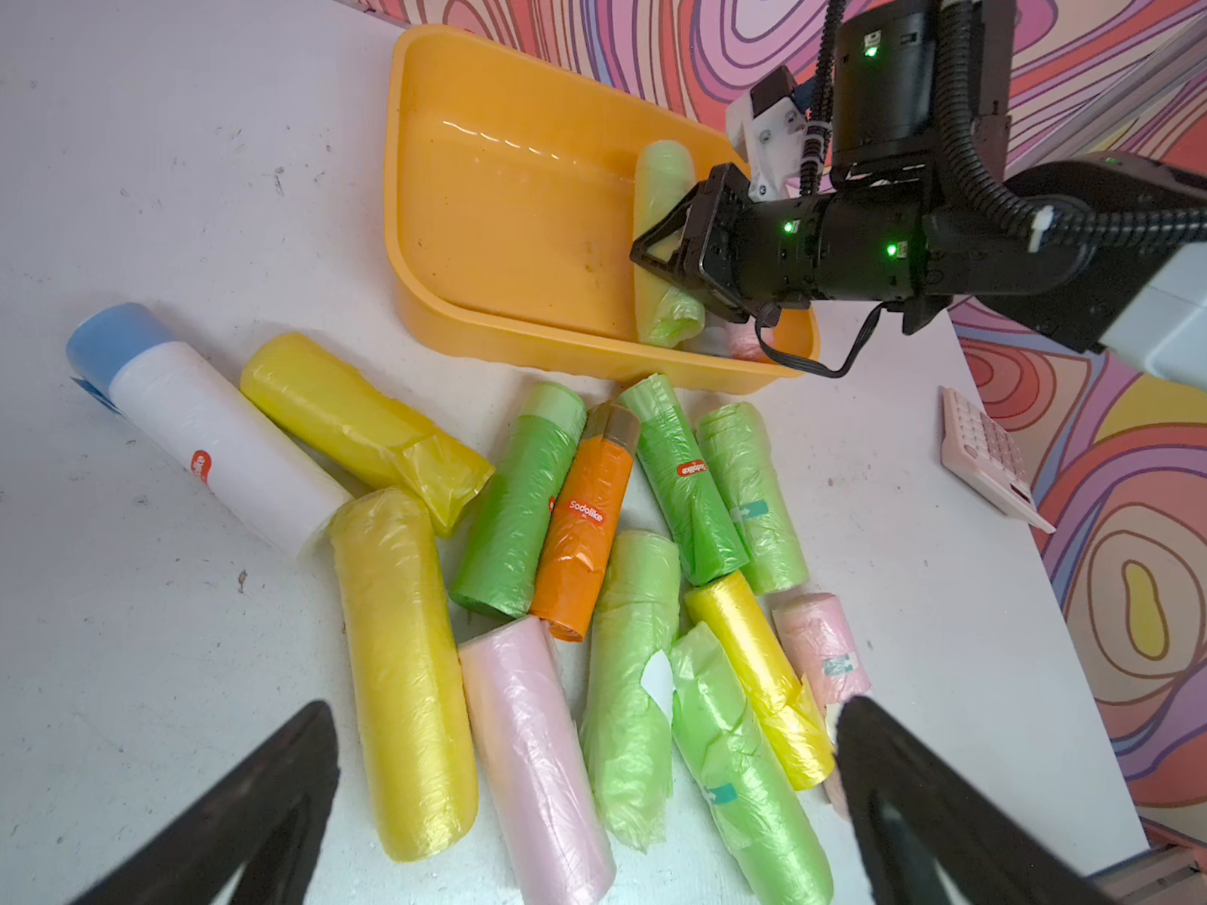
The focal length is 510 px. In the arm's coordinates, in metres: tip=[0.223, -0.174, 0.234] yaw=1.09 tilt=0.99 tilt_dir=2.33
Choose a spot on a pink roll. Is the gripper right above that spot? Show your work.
Pink roll: at (526, 733)
Going straight down, the gripper lands at: (415, 715)
Gap right in the picture ≈ 0.055 m
Gap up in the picture ≈ -0.008 m
Picture right, in the arm's axes = (cos(yaw), sin(yaw)) = (cos(1.09), sin(1.09)) = (0.462, 0.887)
Picture up, in the arm's axes = (-sin(yaw), cos(yaw)) = (-0.887, 0.462)
Move = gap right × picture right + gap up × picture up = 0.055 × (0.462, 0.887) + (-0.008) × (-0.887, 0.462) = (0.033, 0.045) m
New position = tip + move = (0.223, -0.174) + (0.033, 0.045) = (0.256, -0.129) m
Length of the move = √(0.033² + 0.045²) = 0.056 m
Lined up (within 0.02 m)? 0.056 ≥ 0.02, so no
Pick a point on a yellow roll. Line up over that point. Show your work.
Yellow roll: at (415, 733)
Going straight down, the gripper lands at: (415, 715)
Gap right in the picture ≈ 0.001 m
Gap up in the picture ≈ -0.006 m
Picture right, in the arm's axes = (cos(yaw), sin(yaw)) = (cos(1.09), sin(1.09)) = (0.462, 0.887)
Picture up, in the arm's axes = (-sin(yaw), cos(yaw)) = (-0.887, 0.462)
Move = gap right × picture right + gap up × picture up = 0.001 × (0.462, 0.887) + (-0.006) × (-0.887, 0.462) = (0.006, -0.002) m
New position = tip + move = (0.223, -0.174) + (0.006, -0.002) = (0.229, -0.176) m
Length of the move = √(0.006² + (-0.002)²) = 0.006 m
Lined up before the move (within 0.02 m)? 0.006 < 0.02, so yes
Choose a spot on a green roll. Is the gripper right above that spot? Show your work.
Green roll: at (762, 821)
Going straight down, the gripper lands at: (415, 715)
Gap right in the picture ≈ 0.200 m
Gap up in the picture ≈ -0.053 m
Picture right, in the arm's axes = (cos(yaw), sin(yaw)) = (cos(1.09), sin(1.09)) = (0.462, 0.887)
Picture up, in the arm's axes = (-sin(yaw), cos(yaw)) = (-0.887, 0.462)
Move = gap right × picture right + gap up × picture up = 0.200 × (0.462, 0.887) + (-0.053) × (-0.887, 0.462) = (0.139, 0.153) m
New position = tip + move = (0.223, -0.174) + (0.139, 0.153) = (0.362, -0.021) m
Length of the move = √(0.139² + 0.153²) = 0.207 m
Lined up (within 0.02 m)? 0.207 ≥ 0.02, so no
